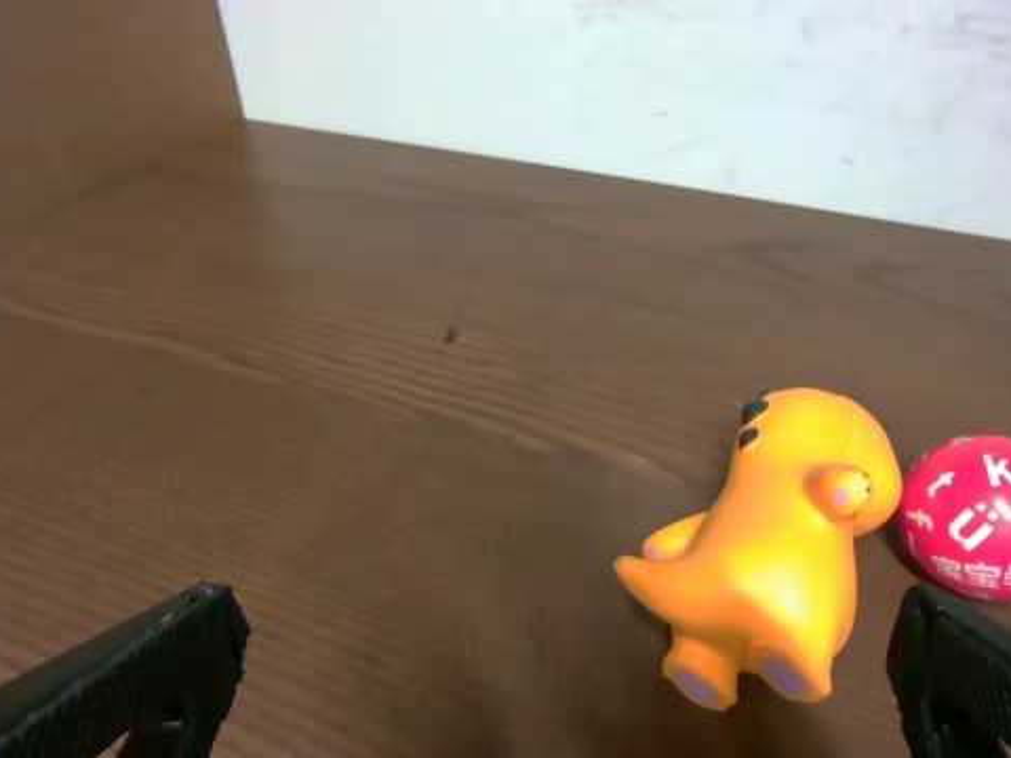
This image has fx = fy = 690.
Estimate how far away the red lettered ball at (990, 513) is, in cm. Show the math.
Actual size: about 6.1 cm
Edges: (990, 436), (990, 599)
Apparent size = 599 - 436 = 163 px
Distance from the camera = focal length * actual size / apparent size = 690 * 6.1 / 163 = 25.8 cm
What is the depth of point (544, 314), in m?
0.43
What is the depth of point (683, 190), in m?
0.59
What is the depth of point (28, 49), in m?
0.49
